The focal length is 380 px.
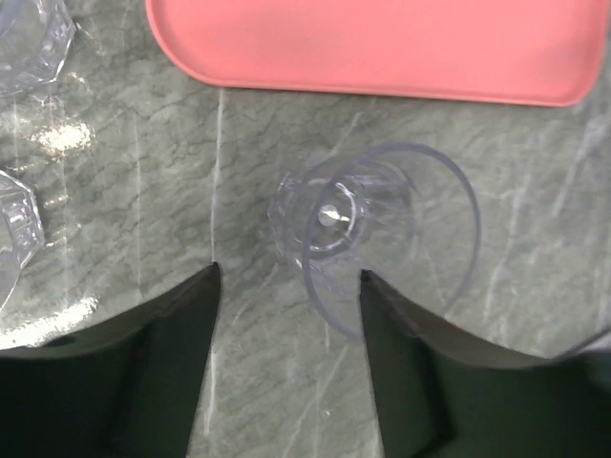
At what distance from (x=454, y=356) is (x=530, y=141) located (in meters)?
0.276

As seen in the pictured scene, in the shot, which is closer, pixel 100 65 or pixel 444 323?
pixel 444 323

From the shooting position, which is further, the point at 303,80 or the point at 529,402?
the point at 303,80

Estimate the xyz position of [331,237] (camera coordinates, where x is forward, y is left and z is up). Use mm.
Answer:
(240, -18, -4)

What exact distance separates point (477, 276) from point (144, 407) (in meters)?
0.270

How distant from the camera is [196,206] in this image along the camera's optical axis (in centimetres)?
20.8

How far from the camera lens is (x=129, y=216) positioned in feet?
0.648

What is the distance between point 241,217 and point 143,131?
0.068m

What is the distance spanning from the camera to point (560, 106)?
0.876 ft

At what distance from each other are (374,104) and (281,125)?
6.2cm

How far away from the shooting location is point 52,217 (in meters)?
0.185

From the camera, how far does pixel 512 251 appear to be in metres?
0.297

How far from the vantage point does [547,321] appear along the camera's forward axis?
329 mm

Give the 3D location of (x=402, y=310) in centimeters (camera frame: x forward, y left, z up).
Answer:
(9.9, -2.6, -2.1)

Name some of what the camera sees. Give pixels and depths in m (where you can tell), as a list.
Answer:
- salmon-pink tray [383, 48]: 0.224 m
- clear glass [368, 230]

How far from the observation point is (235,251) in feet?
0.723

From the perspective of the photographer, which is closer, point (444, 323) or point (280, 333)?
point (444, 323)

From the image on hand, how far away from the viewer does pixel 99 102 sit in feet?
0.599
